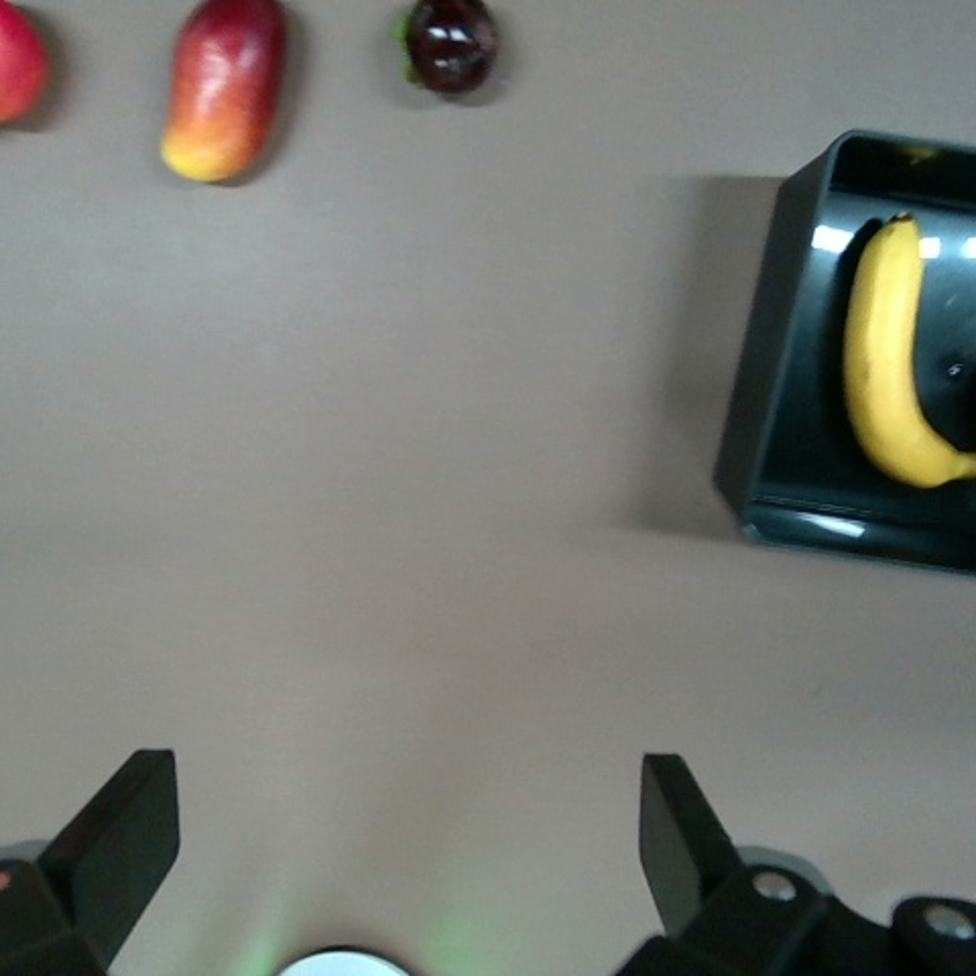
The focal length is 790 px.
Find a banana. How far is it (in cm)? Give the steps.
Position in the image: (895, 436)
Endpoints: (862, 254), (935, 485)
Size in the image = sqrt((935 - 862)**2 + (485 - 254)**2) = 242 px
Physical size ~ 16.6 cm
Depth = focal length * physical size / size in the image = 790 * 16.6 / 242 = 54.2 cm
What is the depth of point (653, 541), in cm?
59.2
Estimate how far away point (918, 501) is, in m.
0.576
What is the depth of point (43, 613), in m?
0.626
